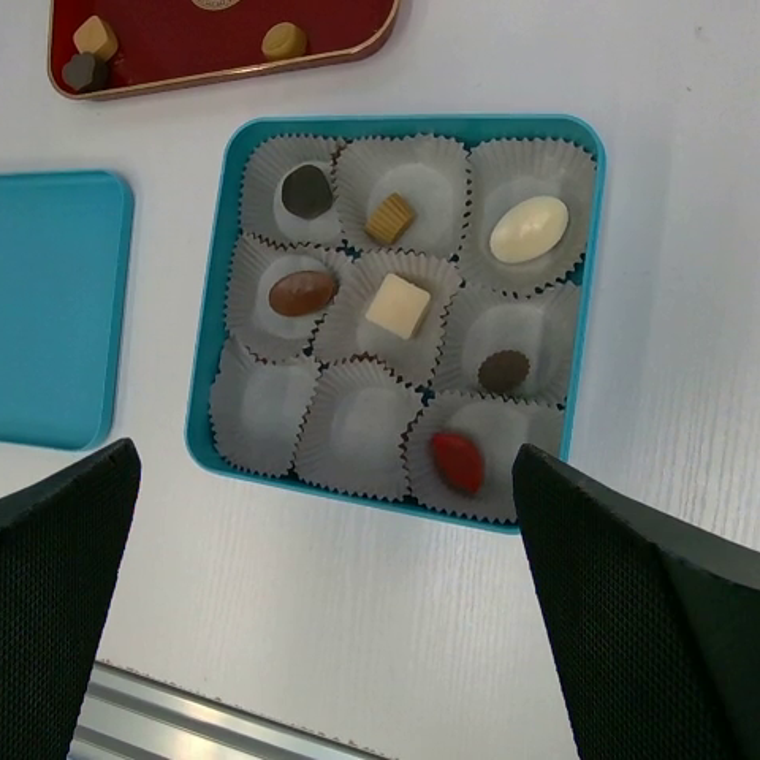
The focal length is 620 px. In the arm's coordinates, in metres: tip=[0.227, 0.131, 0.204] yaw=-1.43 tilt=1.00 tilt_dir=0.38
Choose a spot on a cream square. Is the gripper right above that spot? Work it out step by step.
Cream square: at (398, 309)
Going straight down, the gripper lands at: (451, 442)
Gap right in the image ≈ -0.026 m
Gap up in the image ≈ 0.068 m
Image right, in the arm's axes = (cos(yaw), sin(yaw)) = (cos(-1.43), sin(-1.43)) = (0.140, -0.990)
Image up, in the arm's axes = (-sin(yaw), cos(yaw)) = (0.990, 0.140)
Move = gap right × image right + gap up × image up = -0.026 × (0.140, -0.990) + 0.068 × (0.990, 0.140) = (0.064, 0.035) m
Goal = tip + move = (0.227, 0.131) + (0.064, 0.035) = (0.291, 0.166) m
Length of the move = √(0.064² + 0.035²) = 0.073 m
Lined up (within 0.02 m)? 0.073 ≥ 0.02, so no
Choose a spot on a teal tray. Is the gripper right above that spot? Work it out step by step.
Teal tray: at (471, 127)
Going straight down, the gripper lands at: (451, 442)
Gap right in the image ≈ 0.016 m
Gap up in the image ≈ 0.150 m
Image right, in the arm's axes = (cos(yaw), sin(yaw)) = (cos(-1.43), sin(-1.43)) = (0.140, -0.990)
Image up, in the arm's axes = (-sin(yaw), cos(yaw)) = (0.990, 0.140)
Move = gap right × image right + gap up × image up = 0.016 × (0.140, -0.990) + 0.150 × (0.990, 0.140) = (0.151, 0.005) m
Goal = tip + move = (0.227, 0.131) + (0.151, 0.005) = (0.378, 0.136) m
Length of the move = √(0.151² + 0.005²) = 0.151 m
Lined up (within 0.02 m)? 0.151 ≥ 0.02, so no
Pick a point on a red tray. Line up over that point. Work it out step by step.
Red tray: at (176, 43)
Going straight down, the gripper lands at: (451, 442)
Gap right in the image ≈ -0.174 m
Gap up in the image ≈ 0.254 m
Image right, in the arm's axes = (cos(yaw), sin(yaw)) = (cos(-1.43), sin(-1.43)) = (0.140, -0.990)
Image up, in the arm's axes = (-sin(yaw), cos(yaw)) = (0.990, 0.140)
Move = gap right × image right + gap up × image up = -0.174 × (0.140, -0.990) + 0.254 × (0.990, 0.140) = (0.227, 0.208) m
Goal = tip + move = (0.227, 0.131) + (0.227, 0.208) = (0.454, 0.339) m
Length of the move = √(0.227² + 0.208²) = 0.308 m
Already lined up (within 0.02 m)? 0.308 ≥ 0.02, so no
